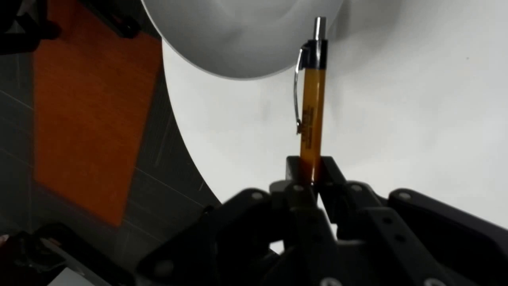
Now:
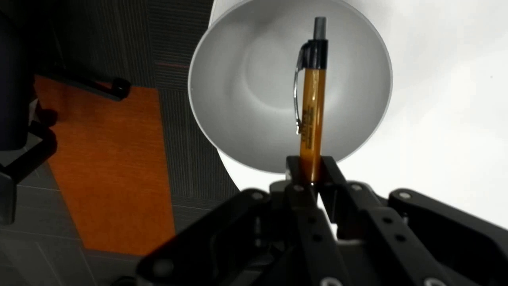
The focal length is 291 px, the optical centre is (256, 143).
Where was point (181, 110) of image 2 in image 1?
hidden
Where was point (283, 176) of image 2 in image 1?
[220, 110]
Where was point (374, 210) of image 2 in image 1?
on the gripper
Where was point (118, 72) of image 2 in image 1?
[134, 12]
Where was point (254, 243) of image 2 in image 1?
on the gripper
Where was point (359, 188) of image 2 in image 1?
on the gripper
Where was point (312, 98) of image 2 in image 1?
moved
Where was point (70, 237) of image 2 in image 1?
[24, 161]
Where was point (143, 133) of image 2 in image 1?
[134, 82]
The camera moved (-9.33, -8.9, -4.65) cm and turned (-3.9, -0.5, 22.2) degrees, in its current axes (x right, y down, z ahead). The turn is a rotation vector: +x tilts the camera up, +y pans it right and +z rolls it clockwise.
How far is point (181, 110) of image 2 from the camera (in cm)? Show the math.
Same point in image 1: hidden, so can't triangulate
Estimated depth: about 123.5 cm
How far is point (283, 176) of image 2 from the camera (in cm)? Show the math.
Same point in image 1: (220, 110)
Lens distortion: small
Without the rotation = (220, 110) rotated by (3.9, 0.5, -22.2) degrees = (209, 106)
Disparity in x = 209 - 283 = -74 px
Pixels from centre = 209 - 256 = -47 px
Depth = (focal length * move right - pixels from centre * move ahead) / disparity = (291 * (-9.33) - (-47) * (-4.65)) / (-74) = (-2715.03 - 218.55) / (-74) = -2933.58 / (-74) = 39.6 cm
